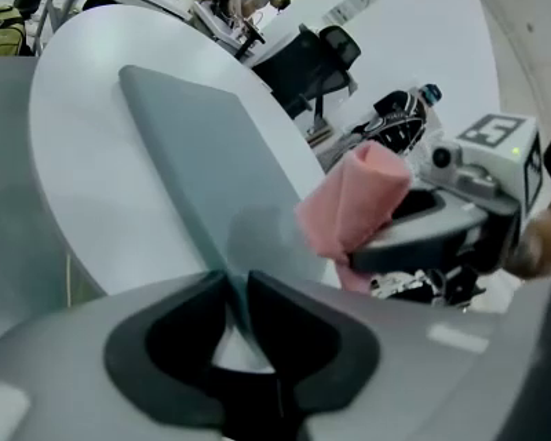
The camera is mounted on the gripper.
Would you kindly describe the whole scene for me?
A gripper with black fingers is at the bottom, by a flat grey slab-like object over a white surface with a curved edge. On the right, another robot gripper holds a folded pink cloth. A dark chair and assorted equipment are in the background.
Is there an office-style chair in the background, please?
Yes, a dark office-style chair can be seen near the top.
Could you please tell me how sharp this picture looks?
Rather soft and blurry.
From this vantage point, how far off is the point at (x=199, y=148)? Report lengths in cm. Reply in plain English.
Looking through the camera, the point at (x=199, y=148) is about 13.6cm away.
